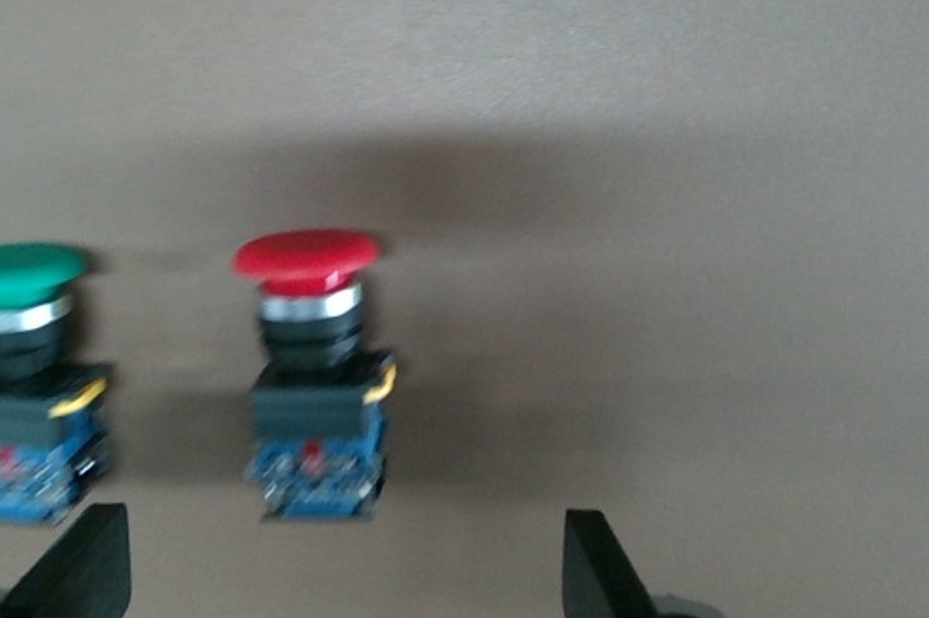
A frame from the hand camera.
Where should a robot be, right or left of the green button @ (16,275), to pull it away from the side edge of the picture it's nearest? right
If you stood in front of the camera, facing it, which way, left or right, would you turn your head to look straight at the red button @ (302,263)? right
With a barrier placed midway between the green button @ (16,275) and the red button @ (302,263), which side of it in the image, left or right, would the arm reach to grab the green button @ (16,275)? left
